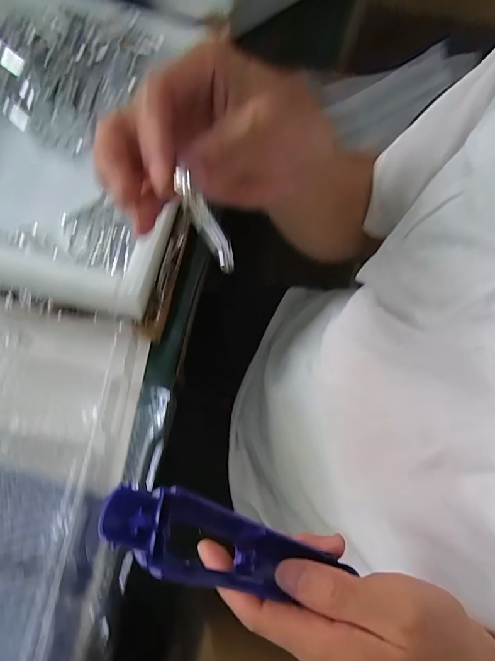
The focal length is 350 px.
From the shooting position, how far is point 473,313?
0.27 metres

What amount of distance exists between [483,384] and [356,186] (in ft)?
0.85

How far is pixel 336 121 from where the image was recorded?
43.98 inches

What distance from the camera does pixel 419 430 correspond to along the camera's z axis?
0.29 metres

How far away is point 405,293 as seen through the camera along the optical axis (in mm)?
307

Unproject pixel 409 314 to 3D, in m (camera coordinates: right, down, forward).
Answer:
(0.116, -0.002, 0.304)

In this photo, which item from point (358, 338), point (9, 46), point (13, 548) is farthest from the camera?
point (9, 46)

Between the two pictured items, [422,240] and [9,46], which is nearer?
[422,240]

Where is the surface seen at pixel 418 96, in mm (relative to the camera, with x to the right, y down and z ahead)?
(381, -512, 1119)

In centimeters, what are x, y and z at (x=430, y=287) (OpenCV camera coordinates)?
(12.2, -1.9, 29.2)

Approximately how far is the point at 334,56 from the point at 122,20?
51.12 inches

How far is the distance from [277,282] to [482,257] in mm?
348

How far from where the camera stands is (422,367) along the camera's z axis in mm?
292

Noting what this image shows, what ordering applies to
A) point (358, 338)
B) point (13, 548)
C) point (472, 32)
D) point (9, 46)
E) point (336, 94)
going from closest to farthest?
point (13, 548), point (358, 338), point (9, 46), point (336, 94), point (472, 32)

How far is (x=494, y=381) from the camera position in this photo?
252mm

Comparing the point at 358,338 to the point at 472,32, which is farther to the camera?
the point at 472,32

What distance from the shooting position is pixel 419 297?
29.8 cm

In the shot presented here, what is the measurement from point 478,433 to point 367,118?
1043mm

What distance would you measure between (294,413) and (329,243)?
19.7 centimetres

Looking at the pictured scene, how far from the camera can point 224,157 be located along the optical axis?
21.3cm

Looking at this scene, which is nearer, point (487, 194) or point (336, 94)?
point (487, 194)

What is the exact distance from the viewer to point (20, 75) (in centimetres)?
43.8

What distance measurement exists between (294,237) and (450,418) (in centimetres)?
25.6
